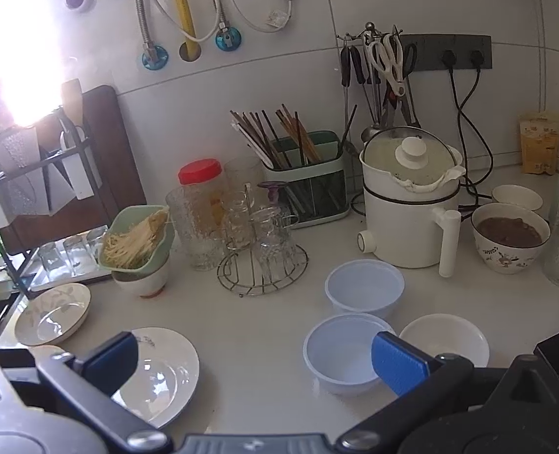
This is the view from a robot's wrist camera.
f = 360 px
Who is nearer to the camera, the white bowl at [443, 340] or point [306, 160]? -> The white bowl at [443, 340]
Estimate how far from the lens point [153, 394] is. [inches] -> 17.4 in
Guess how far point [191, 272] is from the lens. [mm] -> 695 mm
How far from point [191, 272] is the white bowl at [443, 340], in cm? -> 47.7 cm
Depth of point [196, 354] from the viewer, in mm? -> 460 mm
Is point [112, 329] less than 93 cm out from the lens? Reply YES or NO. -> YES
